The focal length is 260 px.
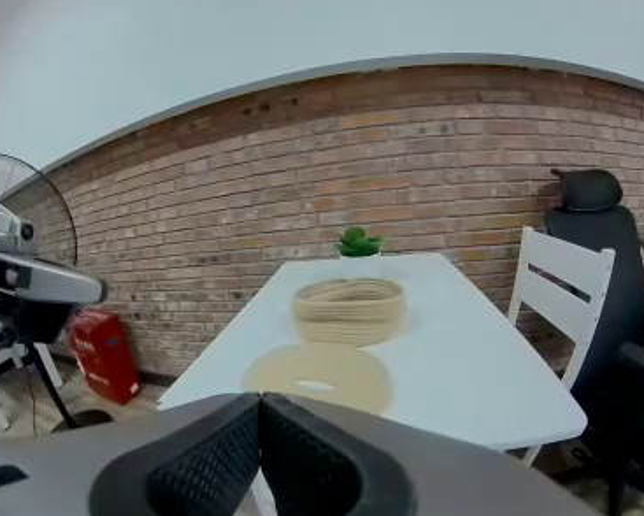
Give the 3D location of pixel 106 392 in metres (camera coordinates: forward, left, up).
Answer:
(1.210, 1.329, -0.872)

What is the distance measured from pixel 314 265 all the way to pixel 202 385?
679 mm

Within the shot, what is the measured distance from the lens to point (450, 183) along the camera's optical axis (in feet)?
3.25

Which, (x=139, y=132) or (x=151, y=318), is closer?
(x=139, y=132)

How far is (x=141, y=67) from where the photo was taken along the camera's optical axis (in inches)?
32.01

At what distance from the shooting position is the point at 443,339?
484mm

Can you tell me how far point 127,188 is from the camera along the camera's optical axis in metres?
1.09

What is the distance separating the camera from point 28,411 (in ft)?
3.11

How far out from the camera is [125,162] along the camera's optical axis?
1.06m

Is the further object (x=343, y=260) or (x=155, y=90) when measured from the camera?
(x=155, y=90)

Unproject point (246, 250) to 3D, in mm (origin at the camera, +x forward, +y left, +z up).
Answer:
(1122, 326, 36)

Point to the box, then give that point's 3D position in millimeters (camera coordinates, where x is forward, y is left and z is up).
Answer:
(348, 309), at (475, -48, -91)

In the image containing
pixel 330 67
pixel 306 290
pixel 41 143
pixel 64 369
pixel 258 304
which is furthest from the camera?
pixel 64 369

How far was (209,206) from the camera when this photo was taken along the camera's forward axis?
108.4 centimetres

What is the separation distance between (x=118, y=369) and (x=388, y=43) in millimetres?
2046

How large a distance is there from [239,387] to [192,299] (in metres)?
0.98

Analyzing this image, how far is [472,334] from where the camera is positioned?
487 millimetres

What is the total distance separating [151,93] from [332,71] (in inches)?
28.51
